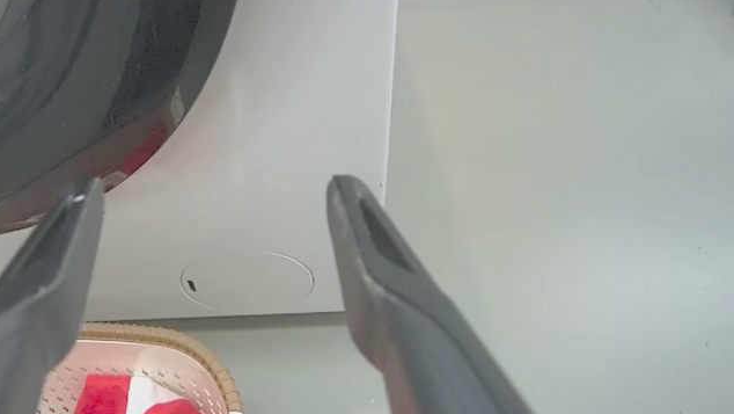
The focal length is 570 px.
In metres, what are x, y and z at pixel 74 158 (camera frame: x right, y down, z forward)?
(-0.169, -0.028, 0.307)

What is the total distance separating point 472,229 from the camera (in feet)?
2.247

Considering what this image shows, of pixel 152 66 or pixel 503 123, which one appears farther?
pixel 503 123

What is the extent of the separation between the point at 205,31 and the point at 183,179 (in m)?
0.158

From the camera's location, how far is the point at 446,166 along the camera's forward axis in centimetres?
75.1

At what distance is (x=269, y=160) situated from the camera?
394 mm

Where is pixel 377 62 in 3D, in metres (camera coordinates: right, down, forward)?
(0.005, -0.087, 0.349)

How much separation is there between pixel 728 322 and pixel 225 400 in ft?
1.611

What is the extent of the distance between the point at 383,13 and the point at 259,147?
0.120 meters

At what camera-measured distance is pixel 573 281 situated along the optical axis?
643mm

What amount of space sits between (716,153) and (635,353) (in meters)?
0.313

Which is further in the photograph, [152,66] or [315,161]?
[315,161]

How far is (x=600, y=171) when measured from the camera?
750mm

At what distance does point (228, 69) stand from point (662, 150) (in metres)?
0.615

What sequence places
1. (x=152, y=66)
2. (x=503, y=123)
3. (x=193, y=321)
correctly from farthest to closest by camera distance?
1. (x=503, y=123)
2. (x=193, y=321)
3. (x=152, y=66)

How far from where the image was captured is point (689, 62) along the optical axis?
889mm

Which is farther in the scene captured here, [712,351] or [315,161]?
[712,351]

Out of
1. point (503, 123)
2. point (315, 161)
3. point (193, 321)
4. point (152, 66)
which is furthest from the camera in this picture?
point (503, 123)

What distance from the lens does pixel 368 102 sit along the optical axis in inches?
14.59

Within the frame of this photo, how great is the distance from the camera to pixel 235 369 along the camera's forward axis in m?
0.542

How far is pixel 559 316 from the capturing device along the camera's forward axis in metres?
0.614

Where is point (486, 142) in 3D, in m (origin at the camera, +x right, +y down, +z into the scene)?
(0.147, -0.085, 0.782)

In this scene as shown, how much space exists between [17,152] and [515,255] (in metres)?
0.513
